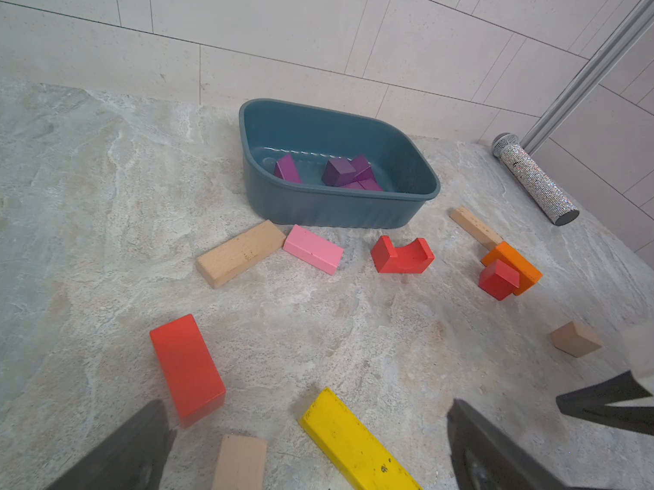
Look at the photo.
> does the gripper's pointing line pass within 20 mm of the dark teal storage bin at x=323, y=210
no
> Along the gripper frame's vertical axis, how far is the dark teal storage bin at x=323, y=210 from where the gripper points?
down by 41 mm
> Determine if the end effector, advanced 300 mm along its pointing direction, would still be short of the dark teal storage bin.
no
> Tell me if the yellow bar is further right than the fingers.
yes
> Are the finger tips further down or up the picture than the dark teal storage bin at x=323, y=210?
down
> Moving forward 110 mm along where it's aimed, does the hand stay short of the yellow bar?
no
